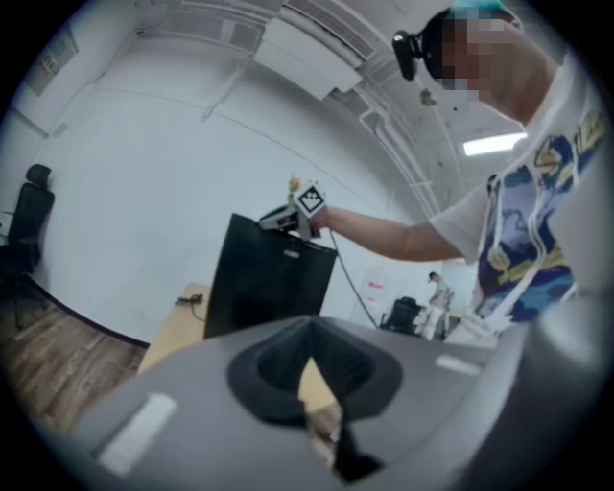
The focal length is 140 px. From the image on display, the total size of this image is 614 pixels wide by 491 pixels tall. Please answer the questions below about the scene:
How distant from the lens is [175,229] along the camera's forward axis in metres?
0.829

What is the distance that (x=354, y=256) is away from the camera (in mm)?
1767

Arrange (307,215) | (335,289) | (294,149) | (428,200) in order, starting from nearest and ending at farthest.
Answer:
(307,215)
(294,149)
(335,289)
(428,200)

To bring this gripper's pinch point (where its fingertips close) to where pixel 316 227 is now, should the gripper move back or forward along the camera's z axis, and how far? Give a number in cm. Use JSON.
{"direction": "forward", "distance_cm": 29.6}

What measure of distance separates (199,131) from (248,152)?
0.473m

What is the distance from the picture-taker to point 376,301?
5.602 feet

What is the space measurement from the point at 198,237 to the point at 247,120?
1.114 m

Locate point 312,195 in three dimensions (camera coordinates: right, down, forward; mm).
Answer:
(8, -124, 345)

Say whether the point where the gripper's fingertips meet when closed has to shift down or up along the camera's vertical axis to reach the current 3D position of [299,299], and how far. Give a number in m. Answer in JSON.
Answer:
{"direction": "down", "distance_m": 0.141}

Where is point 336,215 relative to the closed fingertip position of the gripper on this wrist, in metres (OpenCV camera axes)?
(0.062, -0.132, 0.255)

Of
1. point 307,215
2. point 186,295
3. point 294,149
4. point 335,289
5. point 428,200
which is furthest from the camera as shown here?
point 428,200

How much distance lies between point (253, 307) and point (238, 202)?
0.924m

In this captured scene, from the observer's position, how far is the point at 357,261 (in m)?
1.805

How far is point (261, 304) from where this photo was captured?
0.429 meters

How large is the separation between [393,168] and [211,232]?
3051 millimetres

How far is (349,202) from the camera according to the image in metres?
1.699

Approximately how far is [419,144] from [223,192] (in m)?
2.566

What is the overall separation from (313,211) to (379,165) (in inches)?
94.27

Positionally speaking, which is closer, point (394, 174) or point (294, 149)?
point (294, 149)

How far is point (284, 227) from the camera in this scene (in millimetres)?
434

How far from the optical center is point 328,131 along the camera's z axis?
1.487 meters

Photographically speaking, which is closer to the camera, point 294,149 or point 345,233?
point 345,233

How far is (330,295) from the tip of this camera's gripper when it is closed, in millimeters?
1598

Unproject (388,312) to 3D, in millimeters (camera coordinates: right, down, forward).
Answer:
(1464, 1238, 2351)

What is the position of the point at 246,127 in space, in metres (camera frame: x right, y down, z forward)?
(-0.561, -1.061, 1.019)

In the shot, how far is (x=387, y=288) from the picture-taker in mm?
2243

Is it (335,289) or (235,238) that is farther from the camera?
(335,289)
